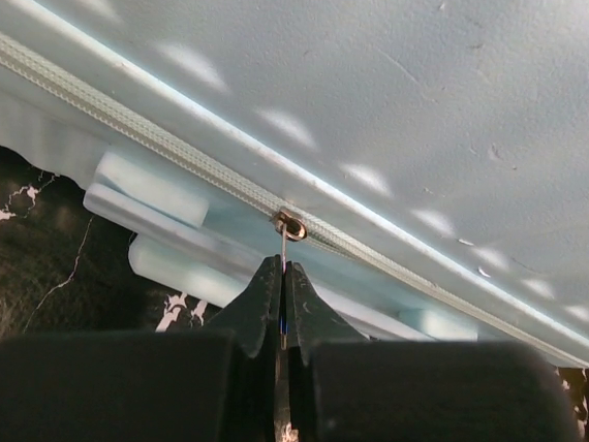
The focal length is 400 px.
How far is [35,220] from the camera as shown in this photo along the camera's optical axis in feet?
0.702

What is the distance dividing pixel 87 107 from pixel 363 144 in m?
0.081

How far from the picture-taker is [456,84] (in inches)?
3.71

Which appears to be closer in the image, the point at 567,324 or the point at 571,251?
the point at 571,251

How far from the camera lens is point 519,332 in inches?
7.93

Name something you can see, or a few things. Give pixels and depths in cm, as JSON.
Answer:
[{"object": "zipper", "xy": [146, 136], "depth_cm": 12.3}]

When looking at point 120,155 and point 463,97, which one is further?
point 120,155

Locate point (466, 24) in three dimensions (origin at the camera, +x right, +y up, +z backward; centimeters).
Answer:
(3.5, 4.1, -8.2)

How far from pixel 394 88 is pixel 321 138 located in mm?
27

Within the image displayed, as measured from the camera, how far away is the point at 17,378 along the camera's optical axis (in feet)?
0.103

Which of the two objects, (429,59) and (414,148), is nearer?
(429,59)

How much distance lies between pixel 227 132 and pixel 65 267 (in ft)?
0.498

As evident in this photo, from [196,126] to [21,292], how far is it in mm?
154

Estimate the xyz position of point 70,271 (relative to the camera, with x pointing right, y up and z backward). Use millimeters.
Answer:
(-122, -27, -218)

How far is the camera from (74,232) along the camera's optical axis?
223 millimetres

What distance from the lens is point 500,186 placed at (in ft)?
0.396

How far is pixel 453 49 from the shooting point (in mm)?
87

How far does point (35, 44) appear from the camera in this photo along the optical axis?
0.338ft
